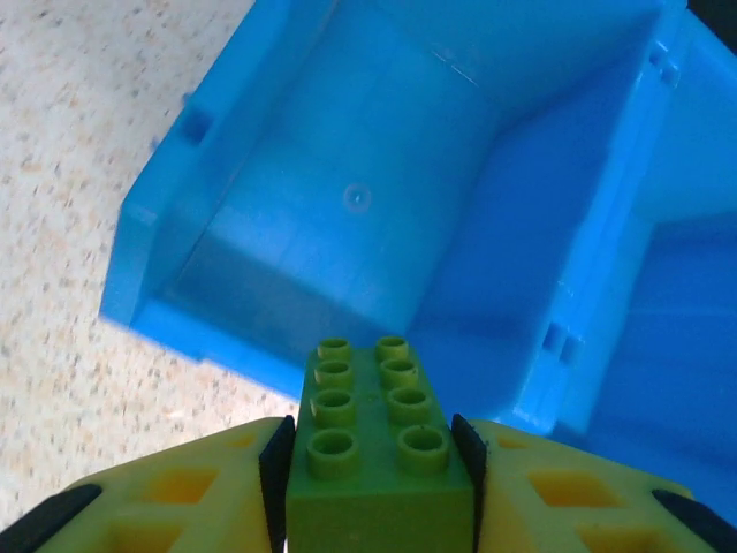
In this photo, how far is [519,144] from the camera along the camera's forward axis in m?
0.259

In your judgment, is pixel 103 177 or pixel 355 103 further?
pixel 355 103

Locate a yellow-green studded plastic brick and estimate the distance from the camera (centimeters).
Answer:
[366,403], 9.7 centimeters

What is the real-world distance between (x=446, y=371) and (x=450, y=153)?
0.463 feet

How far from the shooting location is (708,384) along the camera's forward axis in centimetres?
26.0

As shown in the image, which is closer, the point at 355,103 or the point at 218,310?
the point at 218,310

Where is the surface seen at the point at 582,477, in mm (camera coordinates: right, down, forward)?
(32, 31, 67)

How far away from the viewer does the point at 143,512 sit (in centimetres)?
5.7

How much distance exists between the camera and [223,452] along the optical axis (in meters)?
0.073

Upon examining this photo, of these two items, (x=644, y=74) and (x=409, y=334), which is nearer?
(x=644, y=74)

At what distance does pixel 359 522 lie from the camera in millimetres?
71

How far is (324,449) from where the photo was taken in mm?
81

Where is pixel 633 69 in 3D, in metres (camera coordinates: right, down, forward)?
(0.117, -0.091, 0.195)

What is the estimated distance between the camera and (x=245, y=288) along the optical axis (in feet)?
0.771

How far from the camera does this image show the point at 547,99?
25.7 centimetres

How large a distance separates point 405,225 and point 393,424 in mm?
189

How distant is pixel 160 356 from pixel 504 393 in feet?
0.541

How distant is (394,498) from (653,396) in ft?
0.912
